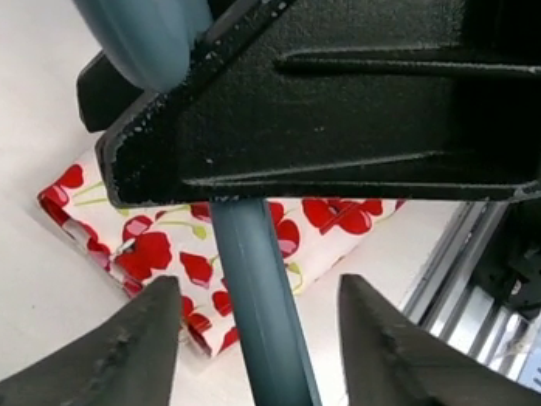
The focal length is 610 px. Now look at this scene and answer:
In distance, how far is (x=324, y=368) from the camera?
491 mm

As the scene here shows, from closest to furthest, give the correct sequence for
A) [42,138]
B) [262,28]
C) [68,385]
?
[68,385] < [262,28] < [42,138]

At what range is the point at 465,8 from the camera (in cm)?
11.1

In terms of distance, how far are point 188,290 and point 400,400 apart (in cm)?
39.8

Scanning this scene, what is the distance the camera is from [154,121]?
0.102 metres

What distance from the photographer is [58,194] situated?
465 mm

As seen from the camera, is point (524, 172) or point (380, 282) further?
point (380, 282)

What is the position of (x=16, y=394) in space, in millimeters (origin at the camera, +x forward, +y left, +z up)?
(74, 32, -24)

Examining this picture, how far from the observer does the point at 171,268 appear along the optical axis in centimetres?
47.8

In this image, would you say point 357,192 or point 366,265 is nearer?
point 357,192

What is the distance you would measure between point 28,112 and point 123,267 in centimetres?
16.7

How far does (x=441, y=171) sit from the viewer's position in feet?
0.373

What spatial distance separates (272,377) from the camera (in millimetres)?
108

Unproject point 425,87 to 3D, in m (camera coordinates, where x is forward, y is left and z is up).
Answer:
(0.112, -0.028, 0.021)

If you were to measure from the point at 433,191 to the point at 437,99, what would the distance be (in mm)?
17

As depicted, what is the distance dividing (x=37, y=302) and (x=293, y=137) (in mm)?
394

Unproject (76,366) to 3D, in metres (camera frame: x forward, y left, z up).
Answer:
(0.086, 0.028, -0.024)

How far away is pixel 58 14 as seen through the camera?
570mm

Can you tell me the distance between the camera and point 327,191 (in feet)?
0.364

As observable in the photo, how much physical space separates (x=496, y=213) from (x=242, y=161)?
542 mm

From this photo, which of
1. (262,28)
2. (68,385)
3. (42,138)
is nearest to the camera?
(68,385)

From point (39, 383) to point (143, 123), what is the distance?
45 mm

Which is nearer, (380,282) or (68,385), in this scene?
(68,385)
